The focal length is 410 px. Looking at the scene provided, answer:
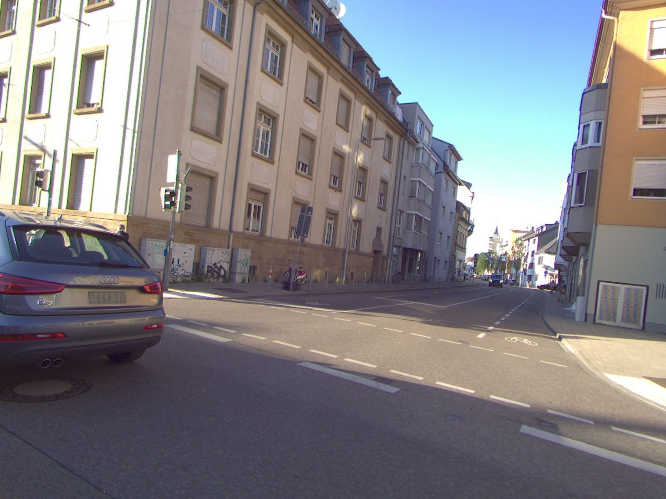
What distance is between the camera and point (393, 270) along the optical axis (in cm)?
3374

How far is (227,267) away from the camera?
53.7 feet

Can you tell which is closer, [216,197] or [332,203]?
[216,197]

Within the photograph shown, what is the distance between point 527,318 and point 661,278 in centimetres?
518

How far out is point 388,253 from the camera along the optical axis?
104 feet

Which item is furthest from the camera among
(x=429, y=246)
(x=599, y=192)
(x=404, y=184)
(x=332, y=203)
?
(x=429, y=246)

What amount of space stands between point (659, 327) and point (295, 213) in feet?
53.9

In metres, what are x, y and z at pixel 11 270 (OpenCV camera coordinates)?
(-2.59, 0.17, 3.31)

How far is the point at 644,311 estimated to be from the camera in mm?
16459

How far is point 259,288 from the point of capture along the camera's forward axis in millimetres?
16262

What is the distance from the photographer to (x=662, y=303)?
16190mm

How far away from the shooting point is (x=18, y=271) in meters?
3.19

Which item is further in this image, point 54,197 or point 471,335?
point 54,197

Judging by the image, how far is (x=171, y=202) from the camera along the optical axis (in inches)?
470

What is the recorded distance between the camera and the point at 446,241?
48178 mm

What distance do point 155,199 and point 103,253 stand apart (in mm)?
10467

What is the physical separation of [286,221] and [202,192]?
5.13m

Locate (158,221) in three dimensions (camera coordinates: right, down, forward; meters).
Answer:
(-5.84, -0.90, 13.79)

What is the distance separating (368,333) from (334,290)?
36.9 ft

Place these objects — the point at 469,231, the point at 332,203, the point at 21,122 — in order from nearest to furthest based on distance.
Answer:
the point at 21,122 → the point at 332,203 → the point at 469,231

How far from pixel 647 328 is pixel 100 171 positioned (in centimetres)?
2124

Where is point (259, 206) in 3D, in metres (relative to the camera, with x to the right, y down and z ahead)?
(-3.36, -1.87, 18.79)
